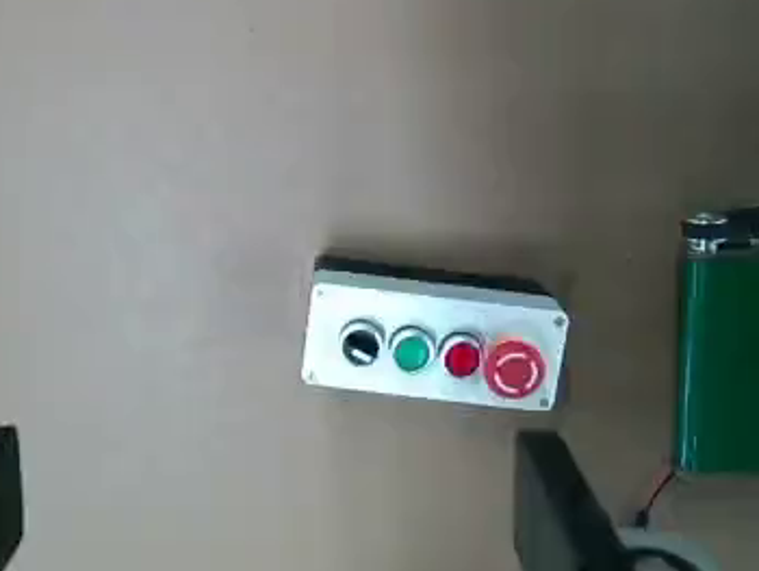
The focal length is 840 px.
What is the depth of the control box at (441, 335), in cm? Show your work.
Real size ≈ 16.8 cm
Edge pixels: (309, 320), (561, 349)
Size in pixels = √((561 − 309)² + (349 − 320)²) = 254 px
Depth = focal length × real size / size in pixels = 840 × 16.8 / 254 = 55.6 cm
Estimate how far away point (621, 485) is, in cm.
64.5
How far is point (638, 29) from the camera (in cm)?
58.7
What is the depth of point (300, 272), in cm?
61.9
